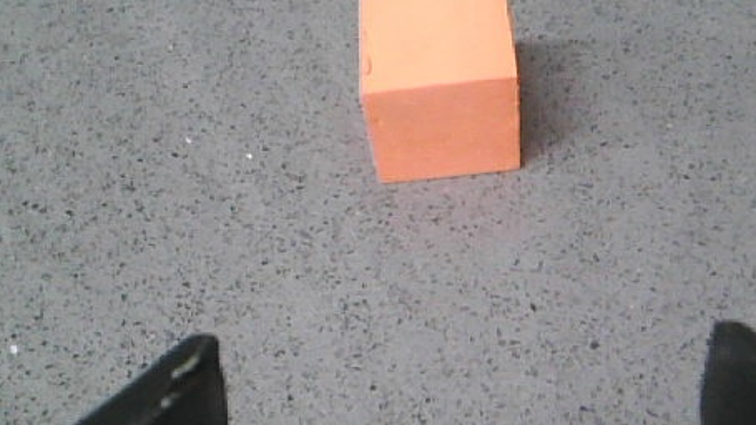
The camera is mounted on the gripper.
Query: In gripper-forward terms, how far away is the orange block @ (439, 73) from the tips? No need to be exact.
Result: About 20 cm
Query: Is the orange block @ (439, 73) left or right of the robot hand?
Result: Left
